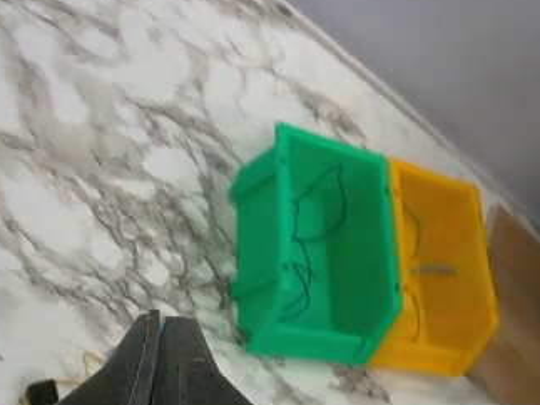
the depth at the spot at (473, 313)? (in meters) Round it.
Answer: ~0.62 m
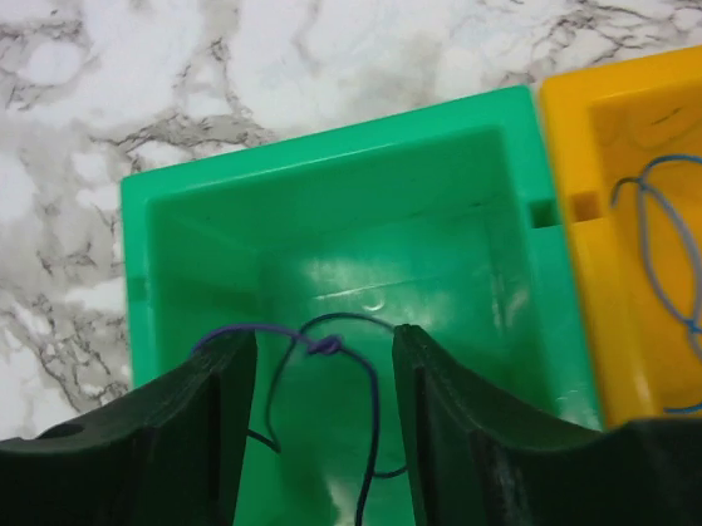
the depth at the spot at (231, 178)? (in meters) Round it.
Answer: ~0.15 m
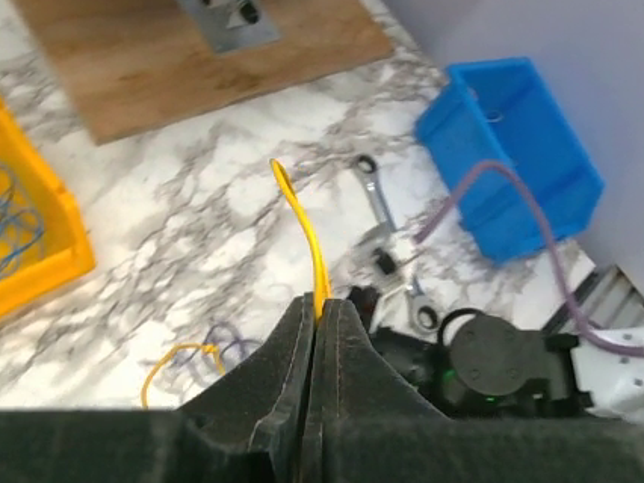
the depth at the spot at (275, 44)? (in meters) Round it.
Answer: ~0.74 m
